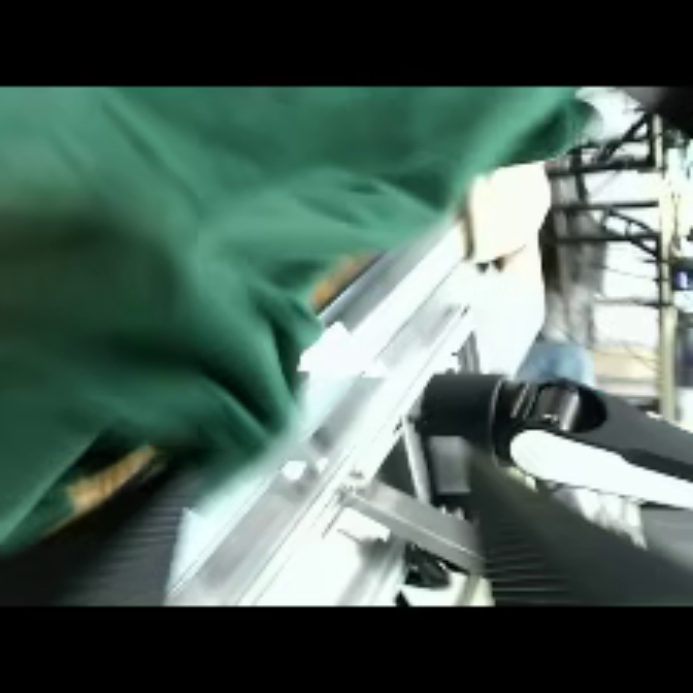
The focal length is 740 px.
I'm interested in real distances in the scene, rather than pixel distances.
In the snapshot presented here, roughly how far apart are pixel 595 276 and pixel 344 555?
11.077 feet

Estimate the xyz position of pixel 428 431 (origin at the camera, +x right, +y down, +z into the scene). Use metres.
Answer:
(0.100, 0.069, 0.704)

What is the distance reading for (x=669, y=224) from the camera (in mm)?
2441

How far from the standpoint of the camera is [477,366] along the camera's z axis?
0.885m

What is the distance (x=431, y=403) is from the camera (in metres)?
0.705

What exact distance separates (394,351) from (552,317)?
3138 mm

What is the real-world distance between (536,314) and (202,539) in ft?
2.684

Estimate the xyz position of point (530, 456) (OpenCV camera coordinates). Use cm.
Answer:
(18.6, 8.8, 66.6)

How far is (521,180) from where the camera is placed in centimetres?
88.9

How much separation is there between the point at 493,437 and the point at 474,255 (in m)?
0.279

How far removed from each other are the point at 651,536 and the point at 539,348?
1160 mm

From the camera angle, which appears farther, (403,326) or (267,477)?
(403,326)

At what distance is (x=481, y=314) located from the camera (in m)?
0.929

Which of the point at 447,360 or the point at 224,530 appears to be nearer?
the point at 224,530

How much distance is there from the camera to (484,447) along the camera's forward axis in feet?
2.218

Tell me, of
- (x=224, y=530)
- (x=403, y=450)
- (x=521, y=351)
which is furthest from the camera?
(x=521, y=351)

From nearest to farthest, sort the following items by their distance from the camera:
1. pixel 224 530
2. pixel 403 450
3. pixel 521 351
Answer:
pixel 224 530 → pixel 403 450 → pixel 521 351

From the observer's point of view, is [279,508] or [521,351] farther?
[521,351]

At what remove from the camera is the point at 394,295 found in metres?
0.713

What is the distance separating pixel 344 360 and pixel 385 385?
0.079 metres

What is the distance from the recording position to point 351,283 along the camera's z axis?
26.20 inches

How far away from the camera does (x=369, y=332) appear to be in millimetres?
665

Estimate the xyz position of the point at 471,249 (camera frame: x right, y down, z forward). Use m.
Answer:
(0.177, -0.131, 0.886)
